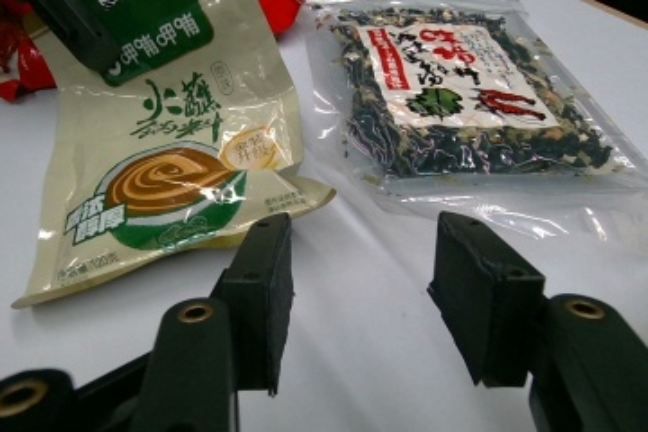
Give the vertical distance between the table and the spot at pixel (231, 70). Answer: 2.8 cm
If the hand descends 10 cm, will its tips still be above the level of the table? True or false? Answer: False
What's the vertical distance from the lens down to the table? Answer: 14.5 cm
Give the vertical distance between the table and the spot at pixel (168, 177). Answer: 2.2 cm
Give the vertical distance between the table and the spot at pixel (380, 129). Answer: 1.8 cm
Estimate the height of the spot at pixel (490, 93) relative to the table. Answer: 1.6 cm
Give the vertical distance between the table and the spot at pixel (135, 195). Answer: 2.0 cm
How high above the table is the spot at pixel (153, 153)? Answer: 2.1 cm
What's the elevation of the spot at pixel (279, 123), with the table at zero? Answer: 1.8 cm
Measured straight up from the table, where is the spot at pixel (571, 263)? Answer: 0.0 cm
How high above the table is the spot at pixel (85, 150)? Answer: 0.0 cm
